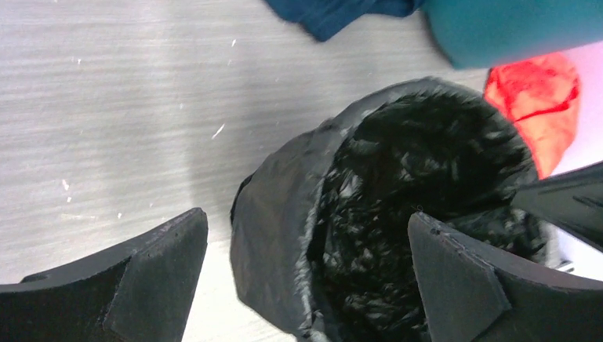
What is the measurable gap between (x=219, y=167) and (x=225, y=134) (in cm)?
4.5

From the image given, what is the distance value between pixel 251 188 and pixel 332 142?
106 mm

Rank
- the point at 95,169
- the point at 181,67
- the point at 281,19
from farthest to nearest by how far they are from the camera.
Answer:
the point at 281,19 > the point at 181,67 > the point at 95,169

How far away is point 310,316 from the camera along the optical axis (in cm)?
20.9

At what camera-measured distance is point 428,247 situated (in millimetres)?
121

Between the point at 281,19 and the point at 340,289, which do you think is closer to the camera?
the point at 340,289

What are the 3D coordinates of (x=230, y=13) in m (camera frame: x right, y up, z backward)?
(-0.096, 0.214, -0.467)

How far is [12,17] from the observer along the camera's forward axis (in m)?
0.38

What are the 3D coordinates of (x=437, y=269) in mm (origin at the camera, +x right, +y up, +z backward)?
(46, -33, -112)

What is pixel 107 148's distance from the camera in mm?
415

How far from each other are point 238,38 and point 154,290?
0.43m

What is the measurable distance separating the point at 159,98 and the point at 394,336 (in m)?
0.39

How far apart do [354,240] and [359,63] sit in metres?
0.28

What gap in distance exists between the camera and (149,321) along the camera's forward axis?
0.10m

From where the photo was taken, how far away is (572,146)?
69.2 centimetres

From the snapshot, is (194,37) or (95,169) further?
(194,37)

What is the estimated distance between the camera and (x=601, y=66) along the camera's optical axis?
624 mm

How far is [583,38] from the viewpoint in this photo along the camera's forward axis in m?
0.41

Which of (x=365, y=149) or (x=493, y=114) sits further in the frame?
(x=365, y=149)

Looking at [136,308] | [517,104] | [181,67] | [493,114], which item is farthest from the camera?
[517,104]

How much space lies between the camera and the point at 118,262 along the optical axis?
0.283ft

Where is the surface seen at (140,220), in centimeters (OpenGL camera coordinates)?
(-20.0, -6.2, -42.7)

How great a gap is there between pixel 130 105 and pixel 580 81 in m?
0.77
